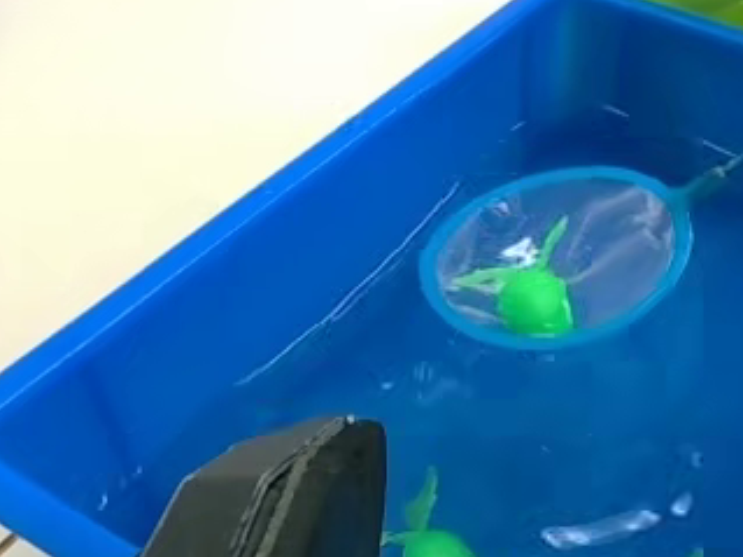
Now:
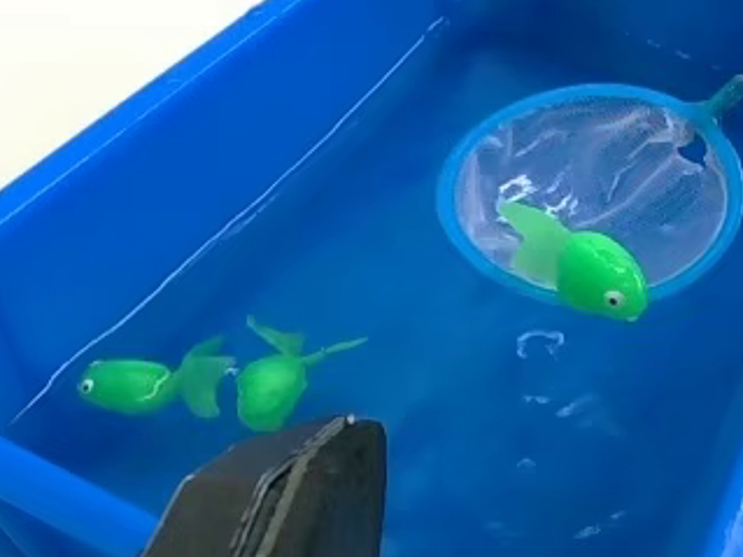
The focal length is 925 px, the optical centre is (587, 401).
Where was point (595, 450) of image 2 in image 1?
[670, 551]
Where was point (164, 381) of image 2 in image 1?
hidden
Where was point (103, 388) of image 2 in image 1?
hidden
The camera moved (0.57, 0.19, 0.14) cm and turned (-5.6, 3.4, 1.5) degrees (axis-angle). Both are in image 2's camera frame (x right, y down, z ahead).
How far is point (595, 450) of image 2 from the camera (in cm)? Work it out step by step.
In image 1: (670, 551)
Lens distortion: small
With the camera's turn undone = (670, 551) rotated by (5.6, -3.4, -1.5) degrees = (617, 458)
Disparity in x = 617 - 595 = 22 px
Pixels from centre = 617 - 587 = 30 px
Depth = (focal length * move right - pixels from centre * move ahead) / disparity = (925 * 0.57 - 30 * 0.14) / 22 = (527.25 - 4.2) / 22 = 523.05 / 22 = 23.8 cm
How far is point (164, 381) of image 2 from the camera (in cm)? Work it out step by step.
In image 1: hidden, so can't triangulate
Estimated depth ≈ 22.6 cm
